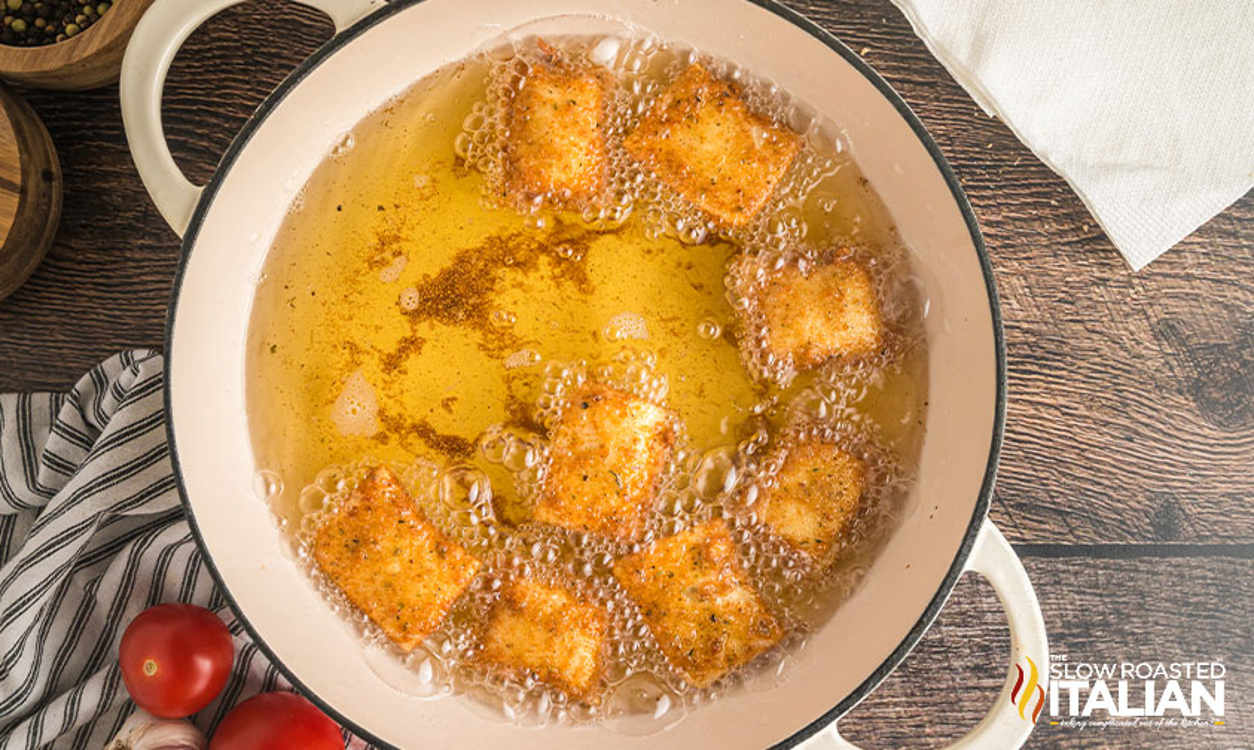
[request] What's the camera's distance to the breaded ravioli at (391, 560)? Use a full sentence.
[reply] The distance from the camera to the breaded ravioli at (391, 560) is 0.396 meters.
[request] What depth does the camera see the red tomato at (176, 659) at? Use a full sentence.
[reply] Measured from the camera, the red tomato at (176, 659) is 0.382 meters away.
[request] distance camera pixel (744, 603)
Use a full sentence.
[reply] Pixel (744, 603) sits 0.403 meters from the camera.
